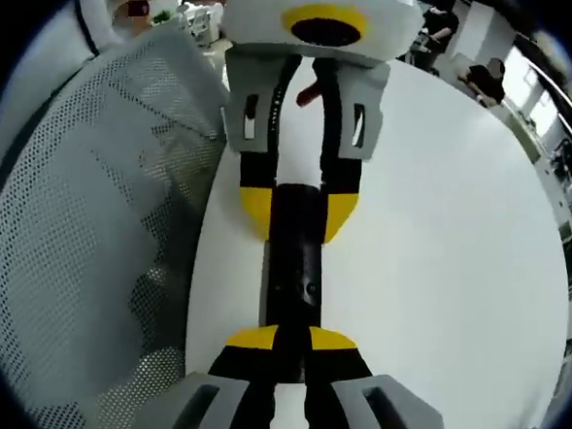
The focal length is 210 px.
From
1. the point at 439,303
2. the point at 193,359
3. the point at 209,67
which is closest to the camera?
the point at 193,359

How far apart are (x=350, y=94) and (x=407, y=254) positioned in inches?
5.66

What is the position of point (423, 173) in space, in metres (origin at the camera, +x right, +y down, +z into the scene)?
(0.172, -0.055, 0.211)

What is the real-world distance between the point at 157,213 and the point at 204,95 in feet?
0.481

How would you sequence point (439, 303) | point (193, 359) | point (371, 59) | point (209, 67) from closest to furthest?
point (371, 59) → point (193, 359) → point (439, 303) → point (209, 67)

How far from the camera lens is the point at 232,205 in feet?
0.577

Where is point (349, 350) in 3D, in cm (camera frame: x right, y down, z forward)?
(2.7, 5.9, 7.2)

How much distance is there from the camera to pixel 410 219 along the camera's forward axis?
0.179 metres

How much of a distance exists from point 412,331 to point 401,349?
19 mm

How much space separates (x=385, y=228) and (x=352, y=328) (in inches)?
3.69

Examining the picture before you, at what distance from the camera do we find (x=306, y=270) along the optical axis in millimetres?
144

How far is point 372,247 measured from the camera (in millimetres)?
164

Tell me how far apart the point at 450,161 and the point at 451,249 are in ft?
0.510

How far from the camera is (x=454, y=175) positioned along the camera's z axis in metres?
0.217

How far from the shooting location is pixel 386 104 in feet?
0.921

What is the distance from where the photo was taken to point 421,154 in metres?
0.227

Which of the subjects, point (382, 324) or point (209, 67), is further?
point (209, 67)

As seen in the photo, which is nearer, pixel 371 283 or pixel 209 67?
pixel 371 283

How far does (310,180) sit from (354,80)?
110mm

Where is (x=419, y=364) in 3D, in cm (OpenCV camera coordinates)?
(11.7, 12.9, 11.3)

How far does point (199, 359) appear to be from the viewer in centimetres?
11.5

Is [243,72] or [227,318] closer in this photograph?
[243,72]

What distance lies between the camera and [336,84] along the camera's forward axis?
0.319ft
